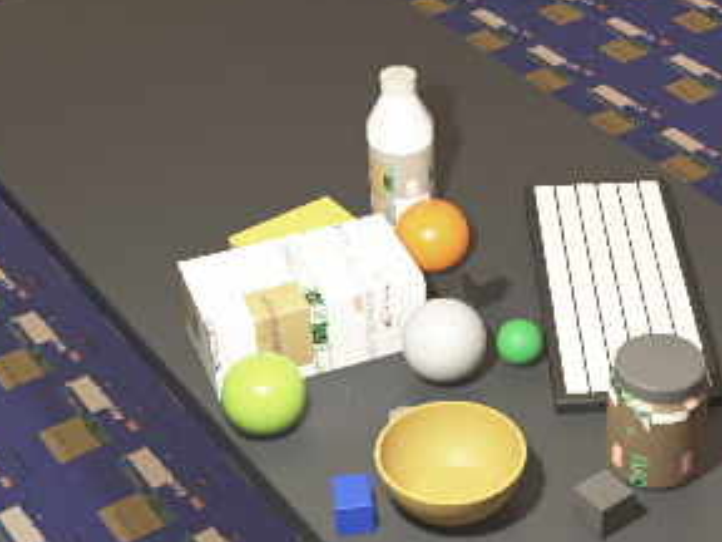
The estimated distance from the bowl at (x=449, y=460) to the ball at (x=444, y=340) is 0.10 m.
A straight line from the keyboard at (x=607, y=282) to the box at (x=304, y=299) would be 0.26 m long.
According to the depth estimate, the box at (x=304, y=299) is 1.25 m from the camera.
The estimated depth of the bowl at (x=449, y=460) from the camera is 1.19 m.
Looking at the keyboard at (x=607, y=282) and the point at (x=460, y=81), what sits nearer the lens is the keyboard at (x=607, y=282).
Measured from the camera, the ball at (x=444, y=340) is 1.22 m away.
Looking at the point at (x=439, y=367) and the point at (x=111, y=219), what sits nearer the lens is the point at (x=439, y=367).
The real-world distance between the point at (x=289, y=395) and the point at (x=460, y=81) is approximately 0.55 m.
